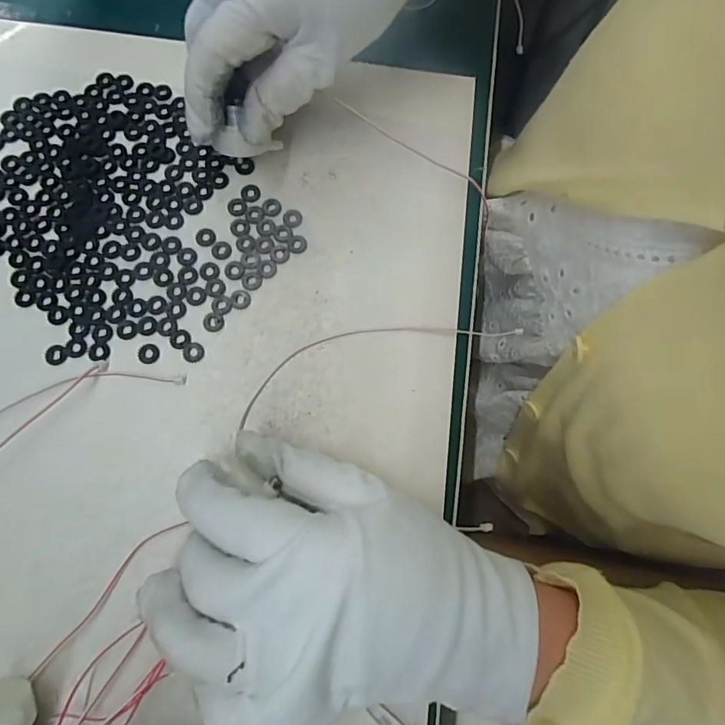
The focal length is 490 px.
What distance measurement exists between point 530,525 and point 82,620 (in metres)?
0.337

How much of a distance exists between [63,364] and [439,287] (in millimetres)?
199

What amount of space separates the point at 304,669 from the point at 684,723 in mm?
166

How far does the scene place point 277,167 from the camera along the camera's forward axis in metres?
0.275

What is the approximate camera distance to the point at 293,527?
0.186 m

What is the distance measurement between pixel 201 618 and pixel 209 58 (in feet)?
0.776

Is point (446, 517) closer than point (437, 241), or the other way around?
point (446, 517)

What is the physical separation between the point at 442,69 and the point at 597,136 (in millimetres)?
135

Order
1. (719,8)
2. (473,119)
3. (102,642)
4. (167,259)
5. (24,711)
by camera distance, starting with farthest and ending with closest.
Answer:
1. (473,119)
2. (167,259)
3. (102,642)
4. (24,711)
5. (719,8)

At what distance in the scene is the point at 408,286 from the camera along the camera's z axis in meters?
0.265

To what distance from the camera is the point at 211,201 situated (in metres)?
0.268

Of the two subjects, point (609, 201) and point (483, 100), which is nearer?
point (609, 201)

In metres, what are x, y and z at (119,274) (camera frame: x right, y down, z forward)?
(-0.130, -0.047, 0.257)

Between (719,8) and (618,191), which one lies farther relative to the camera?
(618,191)

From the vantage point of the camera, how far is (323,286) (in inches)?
10.28

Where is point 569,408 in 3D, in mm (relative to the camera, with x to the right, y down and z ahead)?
(102, 22, 244)

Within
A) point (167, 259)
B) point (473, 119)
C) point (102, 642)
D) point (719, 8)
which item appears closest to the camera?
point (719, 8)

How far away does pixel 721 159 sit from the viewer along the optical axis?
0.539 ft

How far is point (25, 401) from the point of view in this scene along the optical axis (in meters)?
0.239

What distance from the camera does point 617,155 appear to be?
0.639 ft

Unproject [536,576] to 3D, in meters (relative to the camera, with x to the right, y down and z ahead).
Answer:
(0.077, 0.095, 0.224)

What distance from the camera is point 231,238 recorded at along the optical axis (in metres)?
0.264

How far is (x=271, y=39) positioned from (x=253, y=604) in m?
0.239
